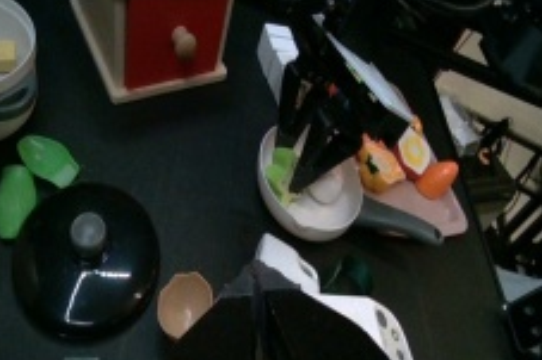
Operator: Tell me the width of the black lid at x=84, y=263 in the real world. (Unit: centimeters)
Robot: 10.2 cm
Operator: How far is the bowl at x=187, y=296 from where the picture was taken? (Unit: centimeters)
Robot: 29.0 cm
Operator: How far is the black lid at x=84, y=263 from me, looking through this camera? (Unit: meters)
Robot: 0.269 m
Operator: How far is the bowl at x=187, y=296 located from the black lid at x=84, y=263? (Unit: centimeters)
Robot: 7.7 cm
